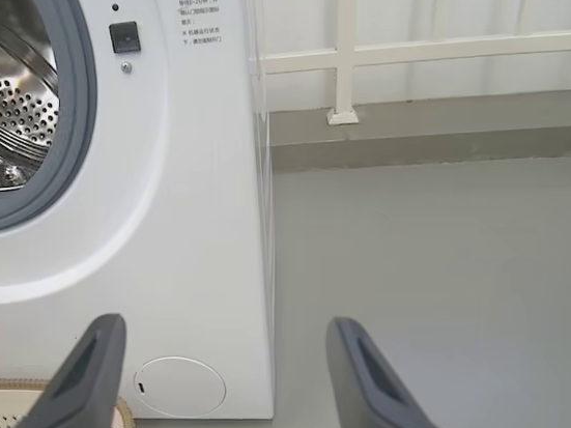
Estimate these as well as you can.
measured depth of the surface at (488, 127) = 115.3 cm.
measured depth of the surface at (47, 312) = 49.0 cm.
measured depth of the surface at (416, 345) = 71.3 cm.
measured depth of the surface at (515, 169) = 115.6 cm.
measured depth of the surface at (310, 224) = 99.5 cm.
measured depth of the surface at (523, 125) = 115.2 cm.
